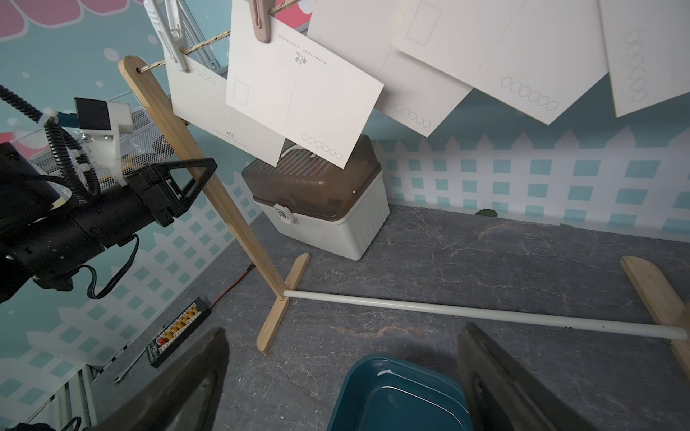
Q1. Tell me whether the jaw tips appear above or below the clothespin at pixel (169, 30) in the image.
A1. Below.

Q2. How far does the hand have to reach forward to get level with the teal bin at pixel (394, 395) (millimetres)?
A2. 139 millimetres.

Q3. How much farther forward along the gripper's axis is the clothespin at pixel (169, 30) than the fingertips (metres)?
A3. 0.213 metres.

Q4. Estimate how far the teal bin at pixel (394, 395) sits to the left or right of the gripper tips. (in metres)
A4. 0.078 metres to the right.

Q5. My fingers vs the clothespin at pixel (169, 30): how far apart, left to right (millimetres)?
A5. 166 millimetres to the left.

